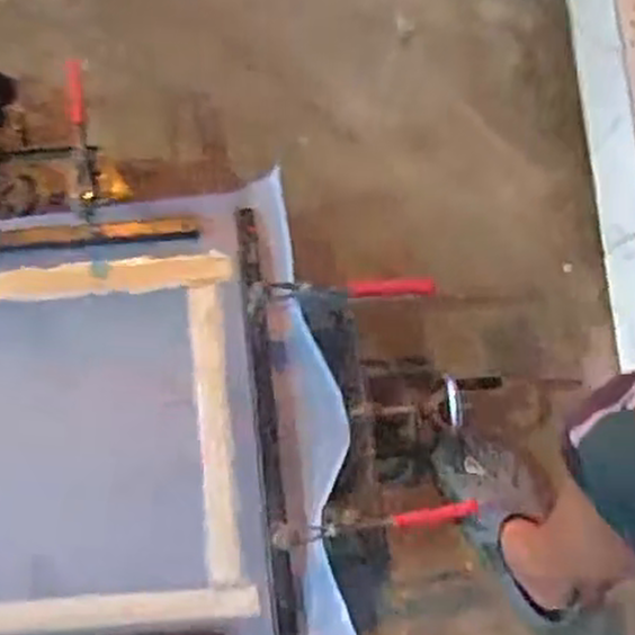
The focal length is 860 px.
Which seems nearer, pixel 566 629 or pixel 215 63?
pixel 566 629

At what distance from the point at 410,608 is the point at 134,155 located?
0.771 m

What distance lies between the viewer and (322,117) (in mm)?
1381

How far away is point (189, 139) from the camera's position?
1332mm

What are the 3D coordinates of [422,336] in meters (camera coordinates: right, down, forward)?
(0.158, 0.031, 1.378)

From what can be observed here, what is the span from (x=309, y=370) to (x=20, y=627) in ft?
1.682

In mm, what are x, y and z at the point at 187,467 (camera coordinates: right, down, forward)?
(-186, 214, 1205)

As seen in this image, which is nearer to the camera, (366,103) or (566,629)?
(566,629)

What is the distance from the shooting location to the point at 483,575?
1225mm

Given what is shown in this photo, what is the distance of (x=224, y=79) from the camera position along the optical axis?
1352 mm

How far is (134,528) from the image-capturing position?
1.168m

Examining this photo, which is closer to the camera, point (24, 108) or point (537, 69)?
point (24, 108)

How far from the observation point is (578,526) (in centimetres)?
115.3

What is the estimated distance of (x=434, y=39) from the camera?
1439mm

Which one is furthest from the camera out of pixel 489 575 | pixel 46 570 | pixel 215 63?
pixel 215 63

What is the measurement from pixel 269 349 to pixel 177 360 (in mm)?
160

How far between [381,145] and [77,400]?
0.622 metres

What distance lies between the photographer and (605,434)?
29.48 inches

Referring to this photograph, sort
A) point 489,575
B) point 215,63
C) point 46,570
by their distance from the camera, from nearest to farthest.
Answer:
point 46,570 < point 489,575 < point 215,63

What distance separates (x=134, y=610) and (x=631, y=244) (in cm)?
85.3

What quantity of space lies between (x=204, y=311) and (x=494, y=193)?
1.681ft

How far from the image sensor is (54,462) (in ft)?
3.831

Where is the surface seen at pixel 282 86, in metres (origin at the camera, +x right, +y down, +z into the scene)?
(-0.060, -0.360, 1.374)
